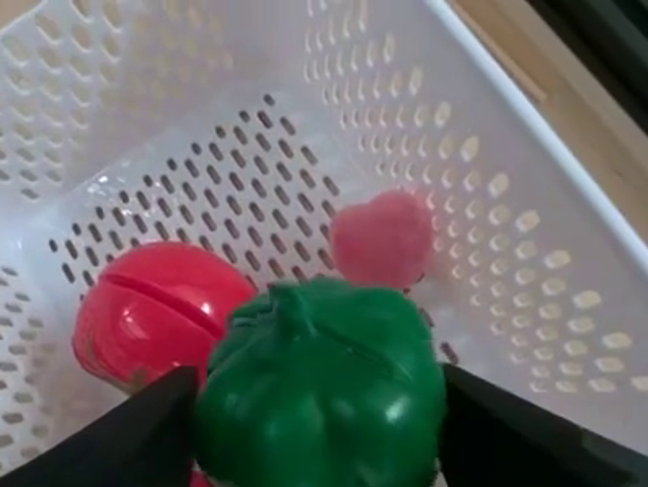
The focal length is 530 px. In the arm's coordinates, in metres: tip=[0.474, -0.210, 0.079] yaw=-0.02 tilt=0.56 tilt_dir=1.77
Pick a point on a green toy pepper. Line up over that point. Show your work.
Green toy pepper: at (319, 415)
Where the gripper would land: (322, 384)
Error right in the picture ≈ 0.001 m
Error up in the picture ≈ -0.005 m
Picture right, in the arm's axes = (cos(yaw), sin(yaw)) = (cos(-0.02), sin(-0.02)) = (1.000, -0.020)
Picture up, in the arm's axes = (-sin(yaw), cos(yaw)) = (0.020, 1.000)
Move = error right × picture right + error up × picture up = 0.001 × (1.000, -0.020) + (-0.005) × (0.020, 1.000) = (0.001, -0.005) m
Target = tip + move = (0.474, -0.210) + (0.001, -0.005) = (0.475, -0.215) m
Length of the move = √(0.001² + (-0.005)²) = 0.005 m
Lined up to begin with (within 0.02 m)? 0.005 < 0.02, so yes
